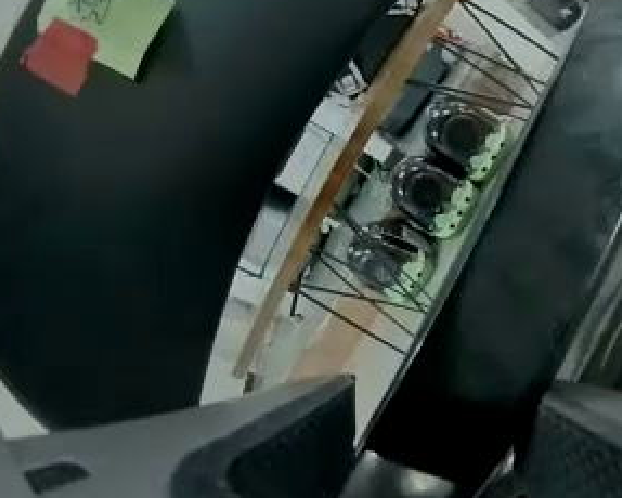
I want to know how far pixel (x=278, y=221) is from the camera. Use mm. 2888 mm
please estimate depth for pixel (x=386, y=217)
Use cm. 169.3 cm
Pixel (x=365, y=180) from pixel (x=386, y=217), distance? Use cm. 75.9 cm
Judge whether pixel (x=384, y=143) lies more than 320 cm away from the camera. no
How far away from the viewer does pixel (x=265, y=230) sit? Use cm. 293.1 cm
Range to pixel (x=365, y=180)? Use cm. 237.3 cm
